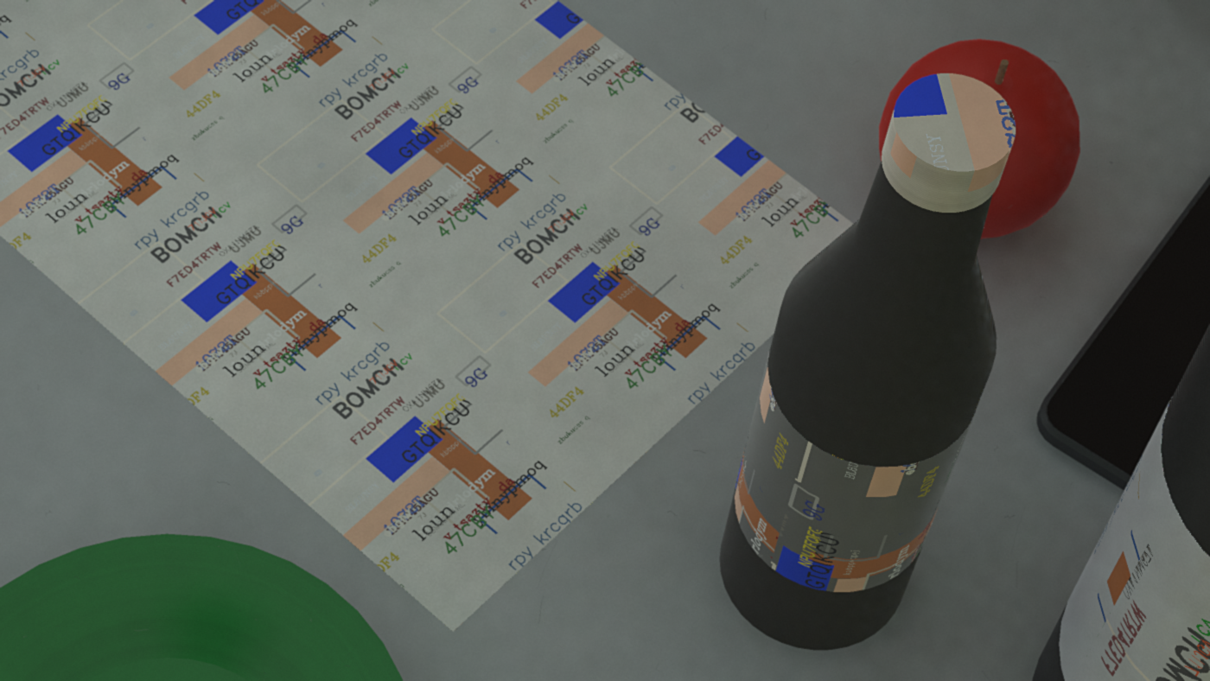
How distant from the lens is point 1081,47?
0.943 meters

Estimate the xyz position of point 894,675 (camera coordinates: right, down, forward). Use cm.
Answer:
(9.0, 10.4, 79.9)

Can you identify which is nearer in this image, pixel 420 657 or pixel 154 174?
pixel 420 657

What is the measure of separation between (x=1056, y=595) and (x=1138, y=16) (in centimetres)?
24.9

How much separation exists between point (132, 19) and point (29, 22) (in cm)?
3.6

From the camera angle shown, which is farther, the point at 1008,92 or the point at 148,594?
the point at 1008,92

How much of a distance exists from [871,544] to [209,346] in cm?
23.7

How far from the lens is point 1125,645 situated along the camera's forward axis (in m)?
0.709

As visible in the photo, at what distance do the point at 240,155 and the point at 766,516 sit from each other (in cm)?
24.7

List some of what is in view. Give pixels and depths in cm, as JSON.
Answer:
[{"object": "bottle", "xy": [871, 382], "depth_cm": 67.8}]

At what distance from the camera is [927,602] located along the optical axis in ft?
2.668

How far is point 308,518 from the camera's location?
2.663 feet

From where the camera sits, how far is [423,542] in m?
0.810

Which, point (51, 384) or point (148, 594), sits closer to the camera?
point (148, 594)

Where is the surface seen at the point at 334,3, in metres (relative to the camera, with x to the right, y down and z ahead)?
(-0.098, -0.122, 0.925)

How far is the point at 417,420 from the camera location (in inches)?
32.84

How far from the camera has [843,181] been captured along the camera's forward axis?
35.46 inches

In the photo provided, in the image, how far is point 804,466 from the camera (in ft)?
2.355
